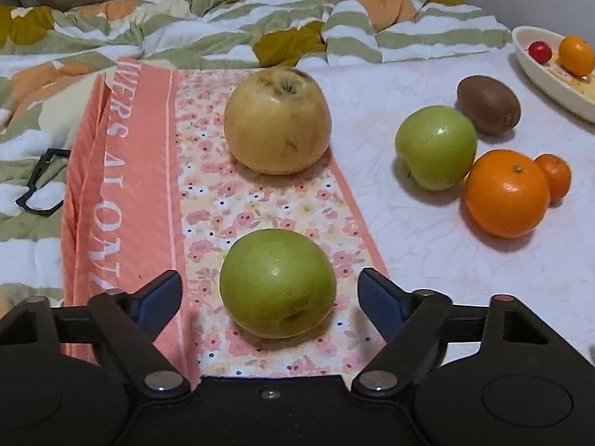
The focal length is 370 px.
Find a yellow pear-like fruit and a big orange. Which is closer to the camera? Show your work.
Yellow pear-like fruit: at (277, 116), depth ≈ 20.8 cm
Big orange: at (505, 193), depth ≈ 17.8 cm
Comparison: 17.8 < 20.8
Closer: big orange
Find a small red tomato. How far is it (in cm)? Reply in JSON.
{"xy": [540, 50], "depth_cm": 33.7}
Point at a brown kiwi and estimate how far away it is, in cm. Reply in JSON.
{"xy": [489, 103], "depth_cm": 24.3}
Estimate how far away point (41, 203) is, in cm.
49.6
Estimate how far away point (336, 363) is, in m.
0.161
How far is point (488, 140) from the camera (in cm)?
26.1
